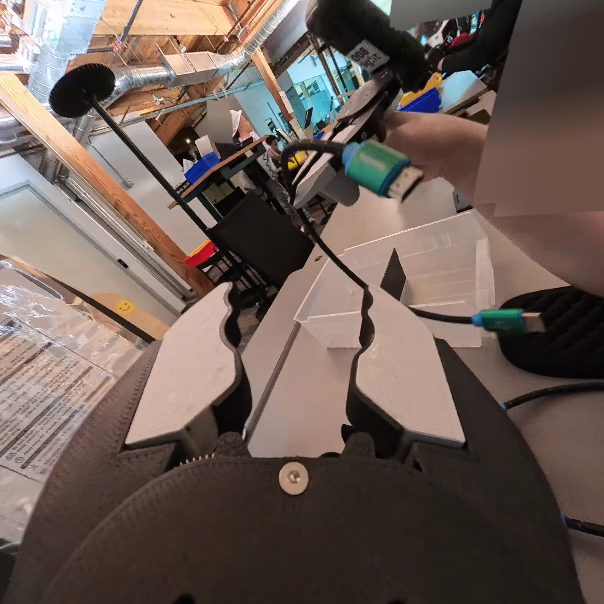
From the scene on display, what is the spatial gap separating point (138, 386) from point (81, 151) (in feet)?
11.017

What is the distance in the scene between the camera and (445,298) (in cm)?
44.7

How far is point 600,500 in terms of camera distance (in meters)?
0.204

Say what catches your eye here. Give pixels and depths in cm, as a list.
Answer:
- bench [304, 392]: 46.8 cm
- plug [503, 321]: 16.4 cm
- bin [441, 268]: 48.9 cm
- divider [394, 277]: 48.9 cm

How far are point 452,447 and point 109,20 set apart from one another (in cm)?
485.3

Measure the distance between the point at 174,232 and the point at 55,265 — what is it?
2.096 meters

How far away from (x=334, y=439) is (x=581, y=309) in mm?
346

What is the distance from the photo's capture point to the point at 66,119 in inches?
110.72

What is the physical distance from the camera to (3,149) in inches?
111.72

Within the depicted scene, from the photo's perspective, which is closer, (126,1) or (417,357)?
(417,357)

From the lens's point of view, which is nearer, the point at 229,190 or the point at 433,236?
the point at 433,236

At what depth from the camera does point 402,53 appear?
22.8cm

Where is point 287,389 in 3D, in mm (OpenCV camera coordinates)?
(-29, 171, 495)

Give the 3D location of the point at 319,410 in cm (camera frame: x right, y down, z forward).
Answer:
(2.9, 17.9, 41.8)

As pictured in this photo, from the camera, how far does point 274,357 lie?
599mm

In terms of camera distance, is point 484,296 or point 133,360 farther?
point 133,360

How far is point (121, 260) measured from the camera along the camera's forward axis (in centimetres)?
358.3

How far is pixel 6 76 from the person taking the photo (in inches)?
80.48
